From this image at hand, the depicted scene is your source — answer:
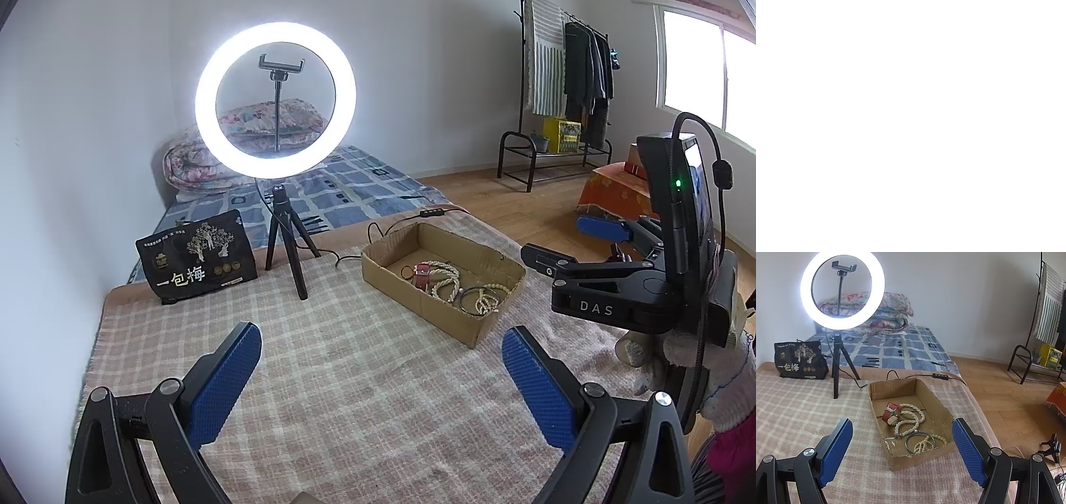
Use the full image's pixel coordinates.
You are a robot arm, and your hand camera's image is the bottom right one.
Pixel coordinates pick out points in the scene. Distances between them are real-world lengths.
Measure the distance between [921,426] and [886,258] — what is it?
5.235 feet

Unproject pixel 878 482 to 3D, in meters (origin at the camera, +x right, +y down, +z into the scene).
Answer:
(-0.063, 0.208, 0.259)

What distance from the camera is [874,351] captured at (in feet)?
2.861

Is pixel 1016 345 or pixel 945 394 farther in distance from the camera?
pixel 1016 345

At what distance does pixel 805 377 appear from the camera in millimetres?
509

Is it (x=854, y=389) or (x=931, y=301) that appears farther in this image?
(x=931, y=301)

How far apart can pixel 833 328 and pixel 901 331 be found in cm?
83.8

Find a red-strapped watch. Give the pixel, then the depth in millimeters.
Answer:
(891, 412), 370 millimeters

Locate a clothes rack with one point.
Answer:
(1028, 364)

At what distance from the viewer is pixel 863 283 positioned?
53.19 inches

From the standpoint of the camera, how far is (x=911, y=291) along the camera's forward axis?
1.451 metres

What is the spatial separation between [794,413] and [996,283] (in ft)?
6.797

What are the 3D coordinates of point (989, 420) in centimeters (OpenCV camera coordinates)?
(53.2, 28.2, 93.9)

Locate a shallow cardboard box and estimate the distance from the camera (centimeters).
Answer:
(923, 460), 29.9 centimeters

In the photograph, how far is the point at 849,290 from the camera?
1.371 m

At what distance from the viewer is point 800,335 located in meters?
0.869

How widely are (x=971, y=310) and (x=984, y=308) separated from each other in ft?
0.570

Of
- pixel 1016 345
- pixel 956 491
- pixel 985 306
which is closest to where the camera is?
pixel 956 491

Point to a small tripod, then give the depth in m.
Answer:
(841, 288), 0.353 m

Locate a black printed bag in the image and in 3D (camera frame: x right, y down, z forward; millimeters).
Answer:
(799, 360), at (-422, -66, 487)

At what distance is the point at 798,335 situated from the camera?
848 millimetres

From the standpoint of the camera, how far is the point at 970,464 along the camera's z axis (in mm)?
79
